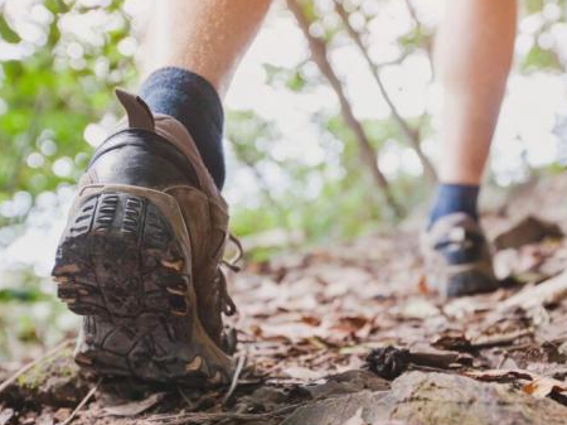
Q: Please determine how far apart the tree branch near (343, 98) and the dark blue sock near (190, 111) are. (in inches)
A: 61.9 inches
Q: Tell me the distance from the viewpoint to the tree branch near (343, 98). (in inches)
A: 84.4 inches
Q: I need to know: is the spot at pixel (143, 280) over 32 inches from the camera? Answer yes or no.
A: no
